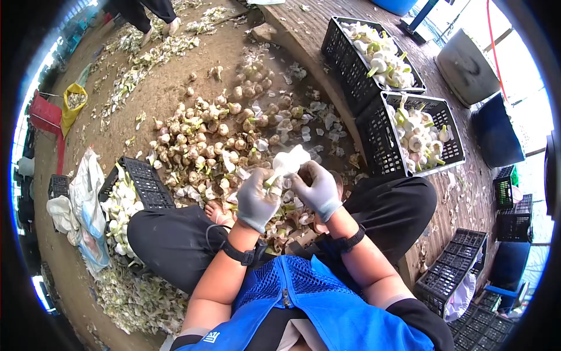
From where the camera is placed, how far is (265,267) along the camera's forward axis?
12.97 inches

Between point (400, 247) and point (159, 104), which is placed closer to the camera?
point (400, 247)

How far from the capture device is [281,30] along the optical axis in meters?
0.788

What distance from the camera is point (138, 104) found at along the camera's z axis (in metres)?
0.725

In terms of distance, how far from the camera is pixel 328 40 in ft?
2.173

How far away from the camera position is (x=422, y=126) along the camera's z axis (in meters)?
0.508

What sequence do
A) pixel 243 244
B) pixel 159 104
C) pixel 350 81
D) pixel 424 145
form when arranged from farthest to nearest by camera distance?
pixel 159 104
pixel 350 81
pixel 424 145
pixel 243 244

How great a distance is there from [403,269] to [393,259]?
1.755ft

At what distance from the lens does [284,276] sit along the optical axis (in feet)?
0.963

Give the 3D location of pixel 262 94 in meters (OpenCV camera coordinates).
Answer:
(-0.112, -0.385, 0.777)

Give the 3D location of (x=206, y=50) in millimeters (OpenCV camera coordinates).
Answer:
(-498, -786, 835)

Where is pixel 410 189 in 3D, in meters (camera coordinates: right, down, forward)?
(0.292, 0.031, 0.346)

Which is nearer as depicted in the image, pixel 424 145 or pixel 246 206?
pixel 246 206

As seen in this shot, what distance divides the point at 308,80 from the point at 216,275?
0.914m

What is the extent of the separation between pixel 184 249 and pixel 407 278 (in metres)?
0.964

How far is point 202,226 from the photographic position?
0.412 metres

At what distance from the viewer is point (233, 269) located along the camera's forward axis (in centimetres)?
31.5

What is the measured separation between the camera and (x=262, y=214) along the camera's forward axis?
32.7 centimetres

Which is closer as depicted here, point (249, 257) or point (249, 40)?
point (249, 257)

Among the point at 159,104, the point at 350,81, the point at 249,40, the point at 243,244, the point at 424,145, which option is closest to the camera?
the point at 243,244

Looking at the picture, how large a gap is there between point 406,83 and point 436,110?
302 millimetres

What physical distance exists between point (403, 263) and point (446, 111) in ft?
2.469

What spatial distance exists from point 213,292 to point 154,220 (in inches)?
7.90
